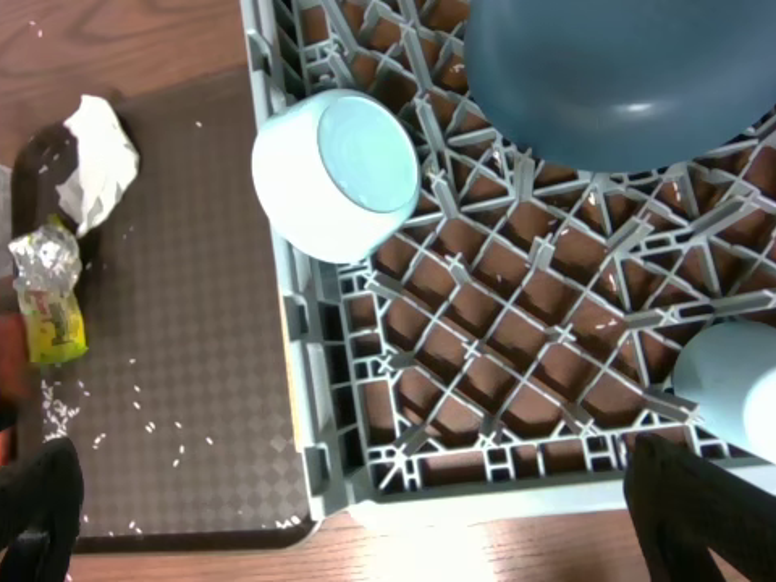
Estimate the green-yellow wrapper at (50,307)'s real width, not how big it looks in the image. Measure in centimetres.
Just about 5.5 centimetres.
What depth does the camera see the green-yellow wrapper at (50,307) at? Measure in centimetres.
49.0 centimetres, roughly.
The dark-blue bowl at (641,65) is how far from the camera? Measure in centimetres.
Close to 28.1 centimetres.
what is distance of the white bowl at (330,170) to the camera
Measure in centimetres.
That's 31.8 centimetres.
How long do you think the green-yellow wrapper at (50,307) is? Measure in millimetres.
close to 127 millimetres
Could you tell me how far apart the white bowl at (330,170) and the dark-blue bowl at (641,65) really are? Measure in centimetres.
~18.0 centimetres
